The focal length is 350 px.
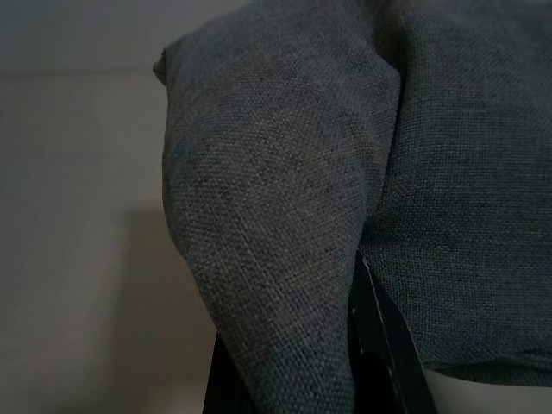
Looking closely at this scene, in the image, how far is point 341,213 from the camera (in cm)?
7.1

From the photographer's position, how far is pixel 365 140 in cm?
8.3

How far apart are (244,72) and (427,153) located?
2.00 inches

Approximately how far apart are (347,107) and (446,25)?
0.05 meters

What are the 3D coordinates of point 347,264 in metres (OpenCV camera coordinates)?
(0.013, 0.011, 0.068)

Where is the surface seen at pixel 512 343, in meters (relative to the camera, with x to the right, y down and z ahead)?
(0.062, 0.036, 0.093)

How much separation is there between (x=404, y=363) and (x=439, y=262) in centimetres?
4.0

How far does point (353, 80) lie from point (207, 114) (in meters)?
0.04

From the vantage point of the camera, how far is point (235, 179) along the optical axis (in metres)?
0.07

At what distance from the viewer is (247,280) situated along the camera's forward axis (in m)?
0.06

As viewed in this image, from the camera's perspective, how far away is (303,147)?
0.07 m

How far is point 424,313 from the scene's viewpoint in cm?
9.2

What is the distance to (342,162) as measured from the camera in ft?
0.25

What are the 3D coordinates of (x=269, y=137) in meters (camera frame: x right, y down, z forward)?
(-0.002, -0.014, 0.073)

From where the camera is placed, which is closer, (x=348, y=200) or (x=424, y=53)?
(x=348, y=200)

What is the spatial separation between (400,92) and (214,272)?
0.234 feet

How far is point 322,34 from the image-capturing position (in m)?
0.10

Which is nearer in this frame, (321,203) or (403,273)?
(321,203)

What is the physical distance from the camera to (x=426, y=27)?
10.1cm

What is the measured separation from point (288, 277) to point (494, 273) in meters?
0.07

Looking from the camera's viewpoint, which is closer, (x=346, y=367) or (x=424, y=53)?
(x=346, y=367)
